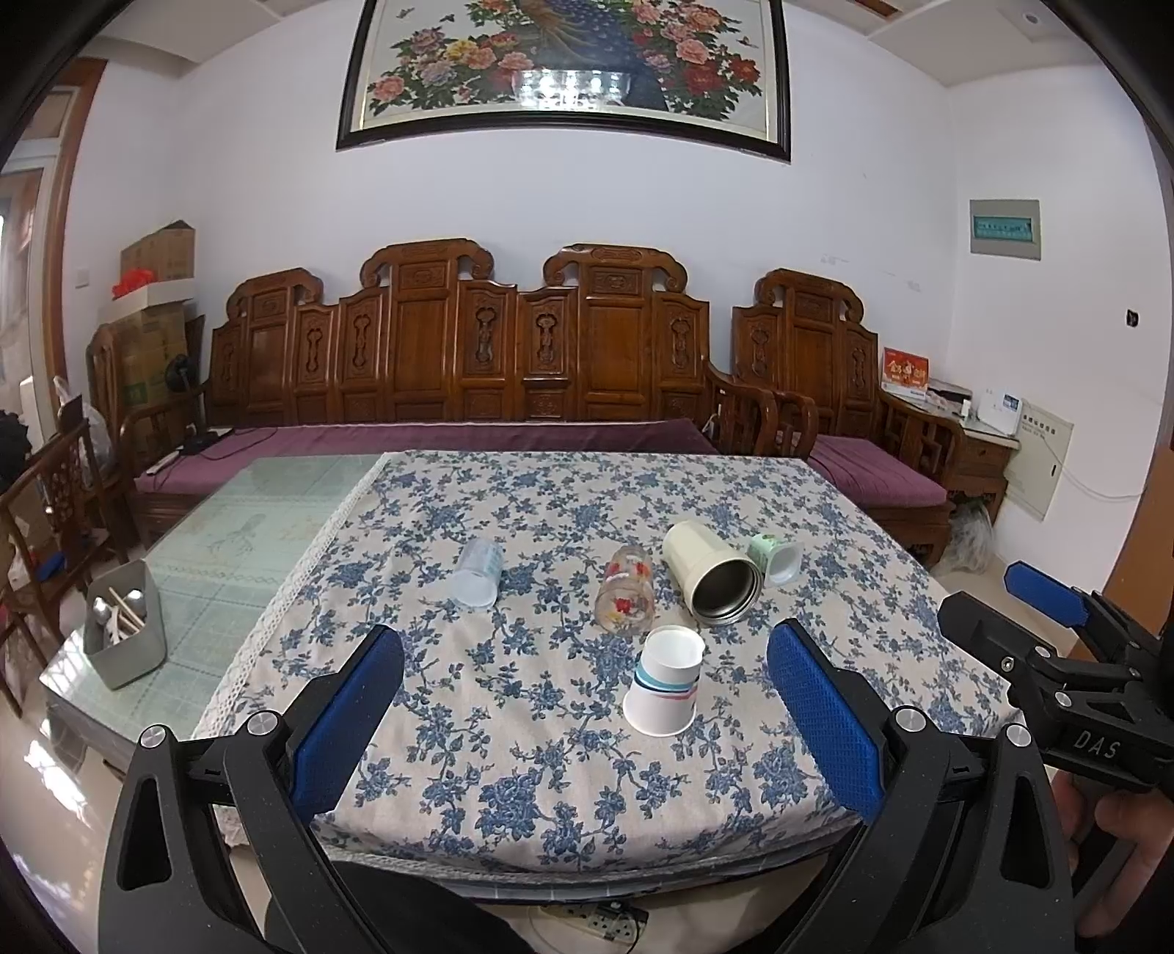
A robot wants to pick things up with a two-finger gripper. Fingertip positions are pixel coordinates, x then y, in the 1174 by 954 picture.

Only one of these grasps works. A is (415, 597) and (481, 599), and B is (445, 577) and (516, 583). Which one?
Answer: B

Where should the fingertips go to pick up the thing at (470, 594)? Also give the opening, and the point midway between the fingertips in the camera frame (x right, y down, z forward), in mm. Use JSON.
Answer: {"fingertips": [[447, 575], [515, 580]], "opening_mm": 86, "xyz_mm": [-128, 96, 531]}

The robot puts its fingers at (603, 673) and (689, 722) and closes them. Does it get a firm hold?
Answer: No

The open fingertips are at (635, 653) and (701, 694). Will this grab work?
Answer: Yes

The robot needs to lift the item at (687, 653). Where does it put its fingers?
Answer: [[626, 665], [709, 682]]

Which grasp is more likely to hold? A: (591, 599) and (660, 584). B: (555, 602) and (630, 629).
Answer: A

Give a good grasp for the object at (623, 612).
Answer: [[599, 575], [662, 591]]

